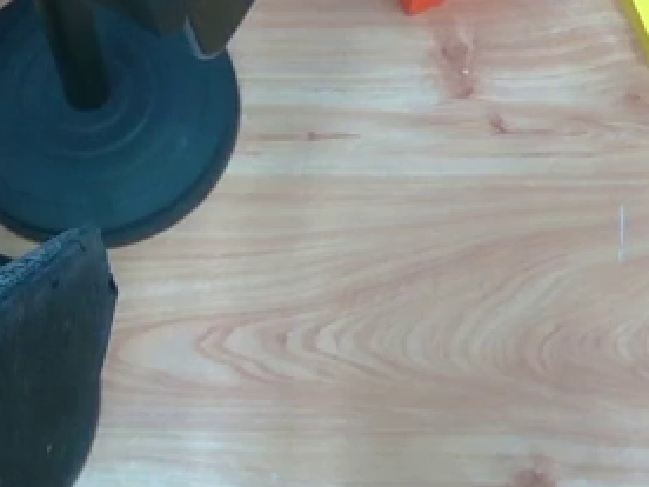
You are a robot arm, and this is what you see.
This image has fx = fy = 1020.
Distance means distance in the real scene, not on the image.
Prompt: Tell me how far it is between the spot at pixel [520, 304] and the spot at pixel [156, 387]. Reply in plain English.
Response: Straight-line distance, the spot at pixel [520, 304] to the spot at pixel [156, 387]: 140 millimeters.

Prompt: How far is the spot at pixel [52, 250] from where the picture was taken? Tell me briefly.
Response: The depth of the spot at pixel [52, 250] is 132 millimeters.

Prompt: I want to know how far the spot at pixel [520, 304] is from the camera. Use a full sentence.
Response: Relative to the camera, the spot at pixel [520, 304] sits at a depth of 395 millimeters.

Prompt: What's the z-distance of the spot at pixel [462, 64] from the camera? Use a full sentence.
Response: In this image, the depth of the spot at pixel [462, 64] is roughly 419 millimeters.

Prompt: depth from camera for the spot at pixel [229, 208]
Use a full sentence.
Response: The z-distance from the camera to the spot at pixel [229, 208] is 403 millimeters.

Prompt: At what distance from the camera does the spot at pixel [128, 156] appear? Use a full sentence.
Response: The estimated depth of the spot at pixel [128, 156] from the camera is 390 millimeters.

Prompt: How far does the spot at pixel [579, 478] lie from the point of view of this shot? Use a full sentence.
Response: Looking through the camera, the spot at pixel [579, 478] is about 380 millimeters away.

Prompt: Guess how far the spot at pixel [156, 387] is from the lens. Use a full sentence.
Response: Relative to the camera, the spot at pixel [156, 387] sits at a depth of 386 millimeters.

